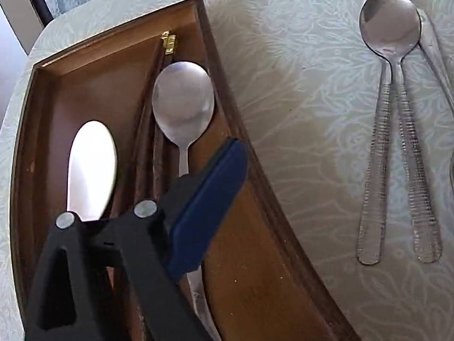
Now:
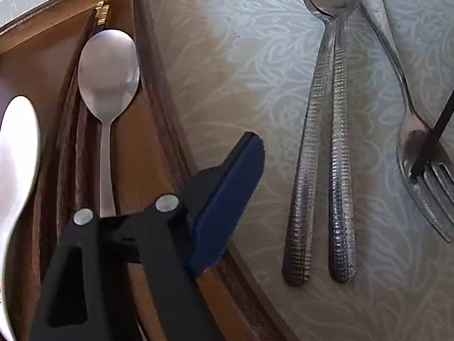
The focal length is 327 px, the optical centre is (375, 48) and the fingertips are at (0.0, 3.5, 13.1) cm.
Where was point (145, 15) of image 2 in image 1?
[213, 46]
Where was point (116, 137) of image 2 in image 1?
[193, 160]
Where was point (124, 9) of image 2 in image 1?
[188, 37]
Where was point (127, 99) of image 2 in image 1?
[203, 126]
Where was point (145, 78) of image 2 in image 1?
[219, 107]
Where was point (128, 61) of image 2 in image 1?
[202, 91]
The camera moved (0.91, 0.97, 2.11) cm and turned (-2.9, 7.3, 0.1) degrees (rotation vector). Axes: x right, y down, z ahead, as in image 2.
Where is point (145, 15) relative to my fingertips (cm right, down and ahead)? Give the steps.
Same point in image 1: (213, 46)
Lens distortion: too large to triangulate
Depth by eye ≈ 15.6 cm
Right of the camera ≈ -13.5 cm
Down from the camera ≈ -1.9 cm
Offset = (right, down, depth) - fingertips = (-13.5, -1.9, 15.6) - (0.0, 3.5, 13.1) = (-13.5, -5.4, 2.5) cm
Between the fingers? no
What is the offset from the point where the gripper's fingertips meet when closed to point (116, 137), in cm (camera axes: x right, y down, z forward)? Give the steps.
Same point in image 1: (193, 160)
Lens distortion: too large to triangulate
Depth by eye ≈ 11.8 cm
Right of the camera ≈ -12.7 cm
Down from the camera ≈ 4.4 cm
Offset = (right, down, depth) - fingertips = (-12.7, 4.4, 11.8) - (0.0, 3.5, 13.1) = (-12.7, 0.9, -1.3) cm
Between the fingers? no
